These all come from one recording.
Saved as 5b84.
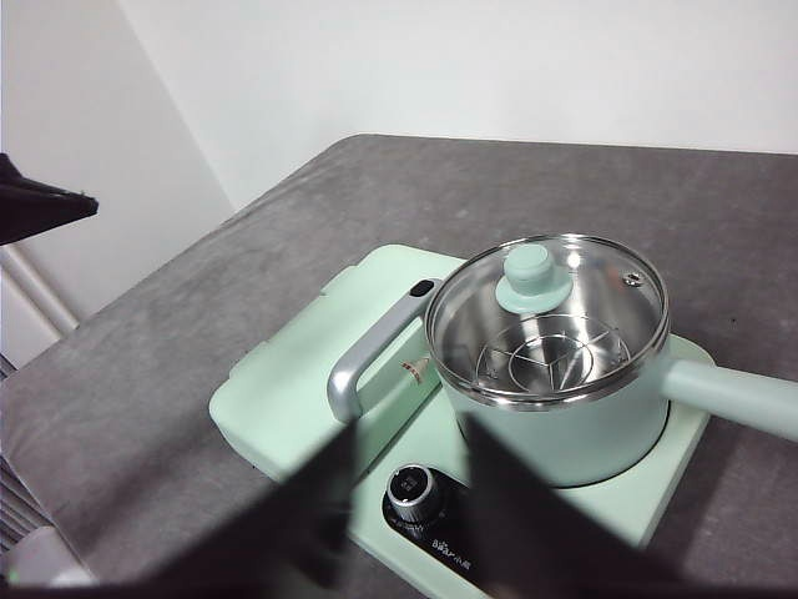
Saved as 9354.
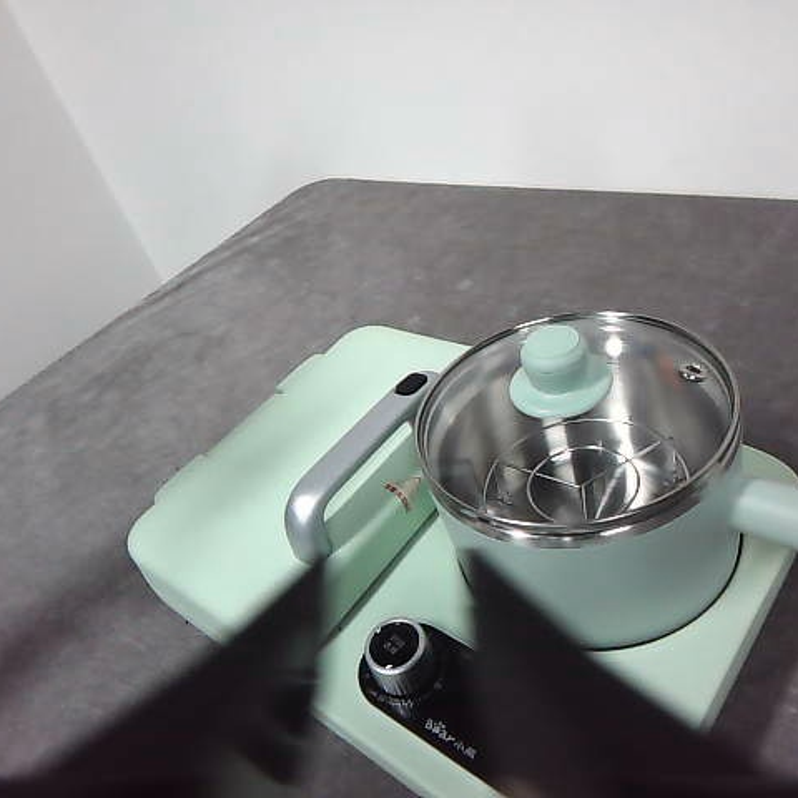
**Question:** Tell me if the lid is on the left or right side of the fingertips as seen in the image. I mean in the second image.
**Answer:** right

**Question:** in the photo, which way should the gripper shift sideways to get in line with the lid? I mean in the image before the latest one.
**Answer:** right

